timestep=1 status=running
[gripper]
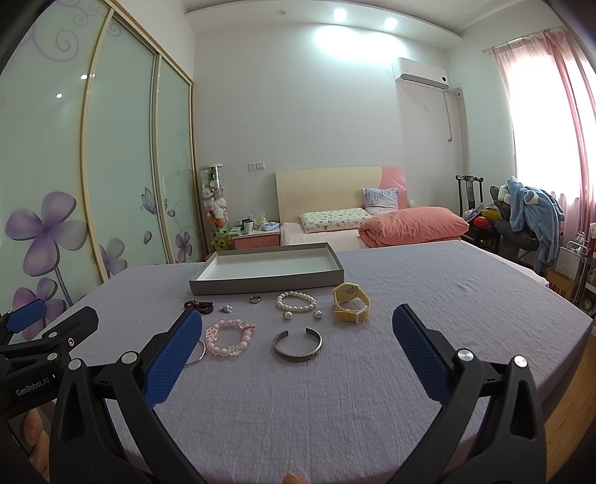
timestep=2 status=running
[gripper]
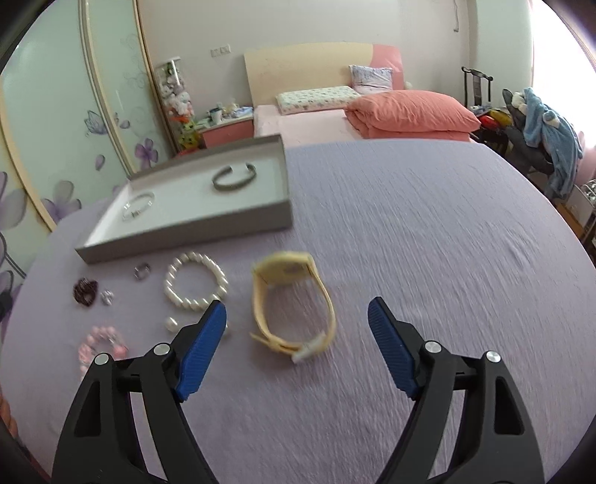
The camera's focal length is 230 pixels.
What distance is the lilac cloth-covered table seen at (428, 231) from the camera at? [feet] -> About 0.7 feet.
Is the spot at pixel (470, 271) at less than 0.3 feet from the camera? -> no
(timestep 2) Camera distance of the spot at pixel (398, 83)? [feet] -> Close to 5.6 feet.
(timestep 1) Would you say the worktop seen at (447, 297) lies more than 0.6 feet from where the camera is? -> yes
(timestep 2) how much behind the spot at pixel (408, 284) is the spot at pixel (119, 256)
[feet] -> Roughly 0.2 feet farther from the camera.
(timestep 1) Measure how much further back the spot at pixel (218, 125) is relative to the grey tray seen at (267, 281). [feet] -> Something like 5.7 feet.
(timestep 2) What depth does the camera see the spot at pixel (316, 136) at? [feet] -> The spot at pixel (316, 136) sits about 3.8 feet away.
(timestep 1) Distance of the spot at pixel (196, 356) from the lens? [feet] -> The camera is 0.9 feet from the spot at pixel (196, 356).
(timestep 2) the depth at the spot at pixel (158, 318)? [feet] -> Close to 0.6 feet.
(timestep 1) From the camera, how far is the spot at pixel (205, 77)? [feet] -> About 6.6 feet.
